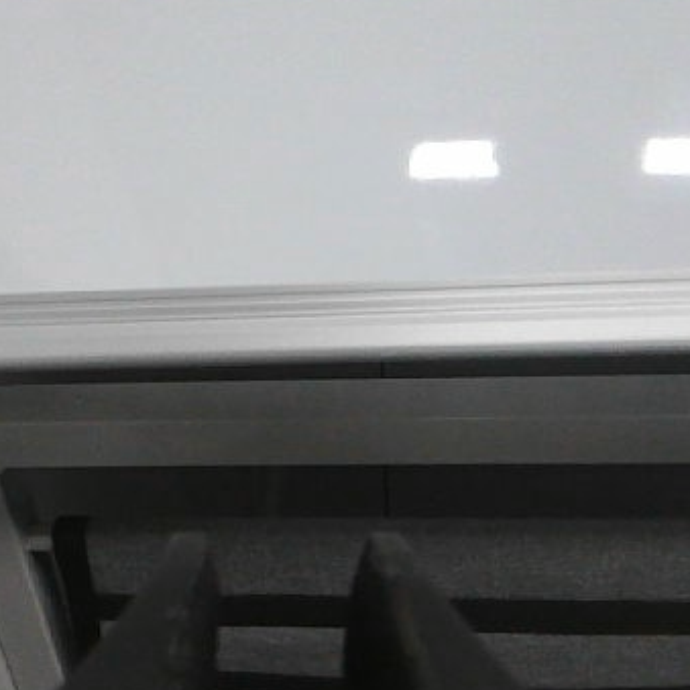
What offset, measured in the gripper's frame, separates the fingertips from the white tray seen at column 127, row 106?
Left by 38 mm, up by 33 mm, forward by 163 mm
